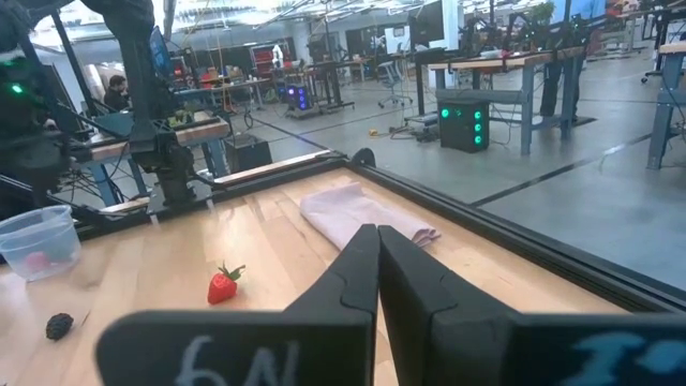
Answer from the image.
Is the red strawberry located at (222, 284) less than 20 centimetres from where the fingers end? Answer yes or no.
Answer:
No
